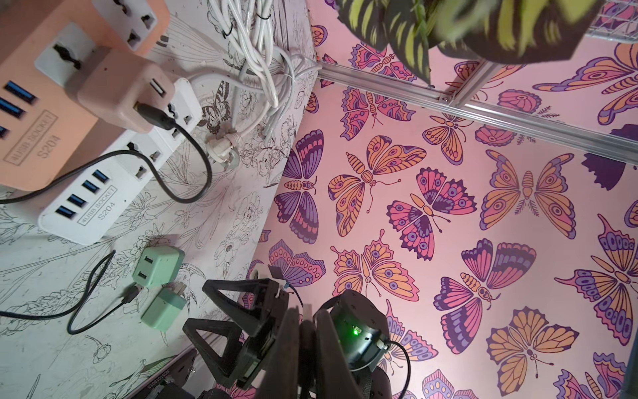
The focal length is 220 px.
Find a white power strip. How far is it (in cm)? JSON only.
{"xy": [76, 211], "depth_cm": 16.7}
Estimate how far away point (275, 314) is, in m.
0.261
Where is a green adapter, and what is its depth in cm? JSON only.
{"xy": [160, 259], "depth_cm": 27.2}
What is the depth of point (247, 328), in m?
0.238
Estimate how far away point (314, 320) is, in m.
0.088
